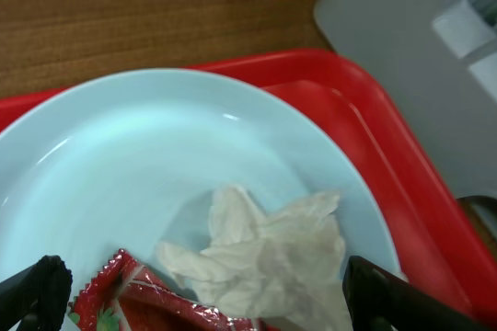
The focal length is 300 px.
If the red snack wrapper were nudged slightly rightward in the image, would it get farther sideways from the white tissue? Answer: no
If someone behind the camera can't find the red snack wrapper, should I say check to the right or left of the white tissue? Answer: left
